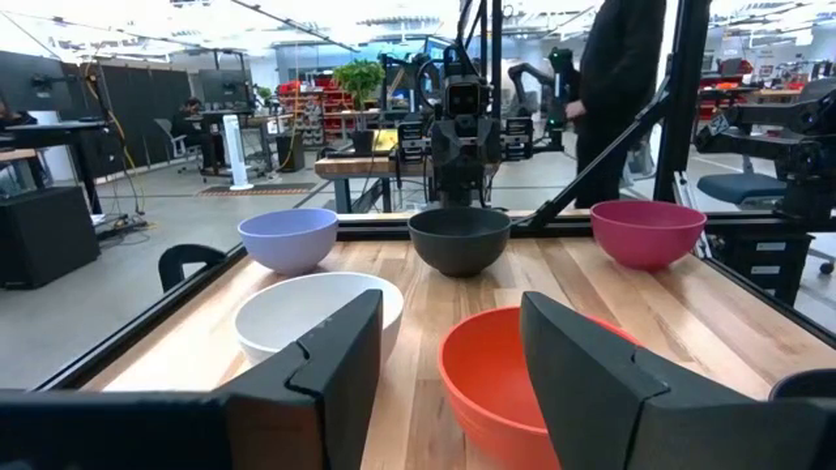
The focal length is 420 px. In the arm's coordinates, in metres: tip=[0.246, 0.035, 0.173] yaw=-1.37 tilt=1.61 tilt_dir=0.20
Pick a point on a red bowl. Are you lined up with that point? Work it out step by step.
Red bowl: at (483, 370)
Going straight down, the gripper lands: below the picture
Gap right in the picture ~ 0.034 m
Gap up in the picture ~ 0.209 m
Picture right, in the arm's axes = (cos(yaw), sin(yaw)) = (cos(-1.37), sin(-1.37)) = (0.199, -0.980)
Picture up, in the arm's axes = (-sin(yaw), cos(yaw)) = (0.980, 0.199)
Move = gap right * picture right + gap up * picture up = 0.034 * (0.199, -0.980) + 0.209 * (0.980, 0.199) = (0.212, 0.008) m
Target = tip + move = (0.246, 0.035) + (0.212, 0.008) = (0.458, 0.043) m
Length of the move = sqrt(0.212**2 + 0.008**2) = 0.212 m
Lined up (within 0.02 m)? 0.212 >= 0.02, so no
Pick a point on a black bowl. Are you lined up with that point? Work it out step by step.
Black bowl: at (463, 248)
Going straight down, the gripper lands: below the picture
Gap right in the picture ~ 0.037 m
Gap up in the picture ~ 0.428 m
Picture right, in the arm's axes = (cos(yaw), sin(yaw)) = (cos(-1.37), sin(-1.37)) = (0.199, -0.980)
Picture up, in the arm's axes = (-sin(yaw), cos(yaw)) = (0.980, 0.199)
Move = gap right * picture right + gap up * picture up = 0.037 * (0.199, -0.980) + 0.428 * (0.980, 0.199) = (0.427, 0.049) m
Target = tip + move = (0.246, 0.035) + (0.427, 0.049) = (0.673, 0.084) m
Length of the move = sqrt(0.427**2 + 0.049**2) = 0.430 m
Lined up (within 0.02 m)? 0.430 >= 0.02, so no
